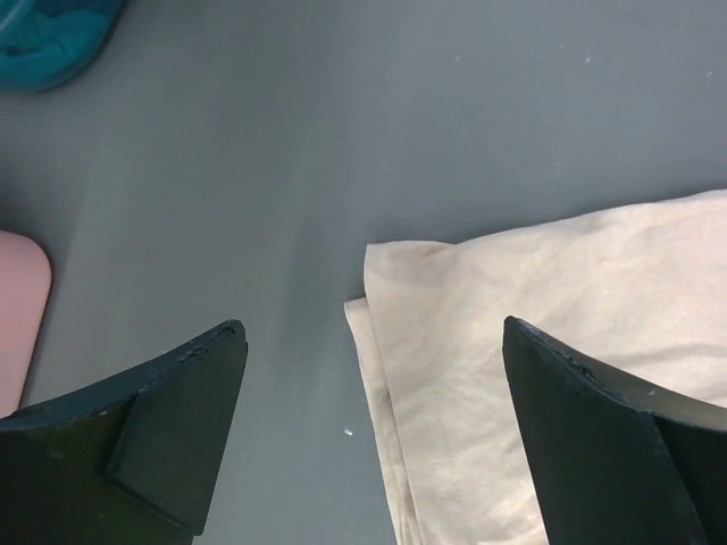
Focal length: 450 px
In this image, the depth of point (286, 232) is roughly 0.235 metres.
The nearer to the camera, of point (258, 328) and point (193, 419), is point (193, 419).
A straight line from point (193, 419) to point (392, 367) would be 0.123 metres long.
